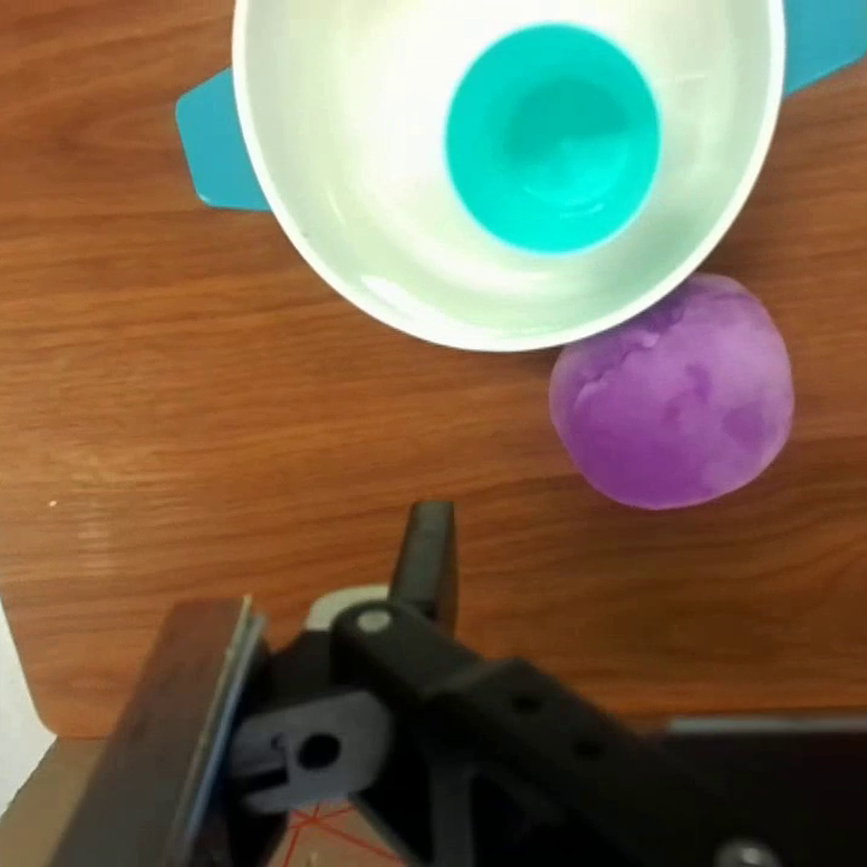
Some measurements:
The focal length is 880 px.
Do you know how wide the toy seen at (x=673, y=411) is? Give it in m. 0.063 m.
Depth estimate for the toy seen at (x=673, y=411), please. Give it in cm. 22.1 cm.
